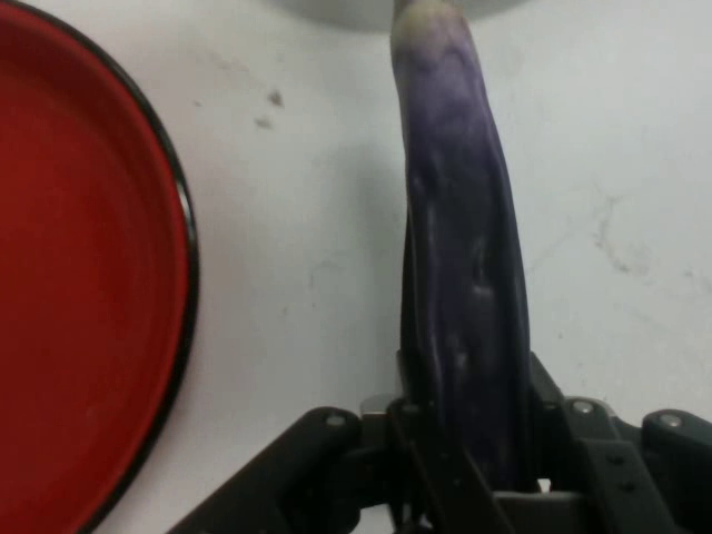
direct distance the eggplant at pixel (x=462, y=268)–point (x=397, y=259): 100 mm
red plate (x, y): (x=78, y=279)
